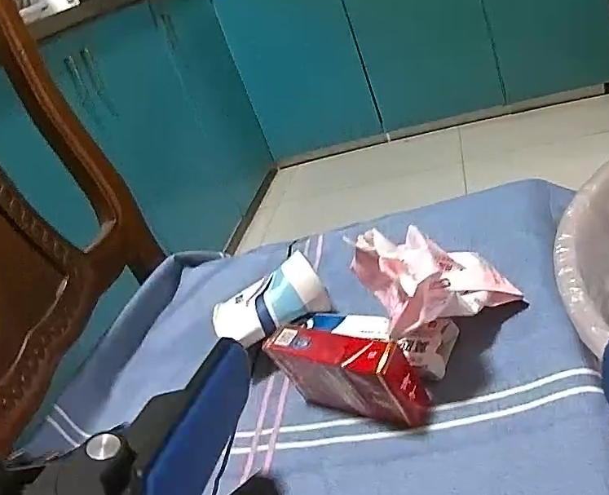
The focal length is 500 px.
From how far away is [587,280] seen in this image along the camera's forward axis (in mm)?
255

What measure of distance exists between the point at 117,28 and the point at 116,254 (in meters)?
0.834

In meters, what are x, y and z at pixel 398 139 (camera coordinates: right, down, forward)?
(0.320, -0.377, 1.694)

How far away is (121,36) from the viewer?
1.094 meters

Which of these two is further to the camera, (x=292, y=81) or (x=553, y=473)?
(x=292, y=81)

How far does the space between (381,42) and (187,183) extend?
29.65 inches

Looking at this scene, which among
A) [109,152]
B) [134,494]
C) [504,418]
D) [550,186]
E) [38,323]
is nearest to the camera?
[134,494]

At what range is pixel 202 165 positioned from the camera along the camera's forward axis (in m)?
1.378

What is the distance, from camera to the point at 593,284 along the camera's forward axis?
0.265 m

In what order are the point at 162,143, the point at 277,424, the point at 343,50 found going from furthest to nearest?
the point at 343,50
the point at 162,143
the point at 277,424

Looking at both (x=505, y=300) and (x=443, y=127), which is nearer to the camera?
(x=505, y=300)

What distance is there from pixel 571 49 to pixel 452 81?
0.411 meters

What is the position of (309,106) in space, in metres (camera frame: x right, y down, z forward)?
(0.007, -0.479, 1.679)

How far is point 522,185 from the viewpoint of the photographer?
432 mm

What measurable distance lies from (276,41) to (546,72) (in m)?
0.901

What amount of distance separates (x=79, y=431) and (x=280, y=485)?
8.16 inches

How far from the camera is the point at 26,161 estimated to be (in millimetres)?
802

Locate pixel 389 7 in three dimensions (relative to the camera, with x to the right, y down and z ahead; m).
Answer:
(0.237, -0.744, 1.422)

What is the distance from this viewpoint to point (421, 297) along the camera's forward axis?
0.246 m

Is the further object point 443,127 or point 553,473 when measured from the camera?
point 443,127

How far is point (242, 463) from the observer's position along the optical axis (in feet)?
1.017

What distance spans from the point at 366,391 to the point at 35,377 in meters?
0.274

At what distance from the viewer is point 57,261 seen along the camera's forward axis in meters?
0.421
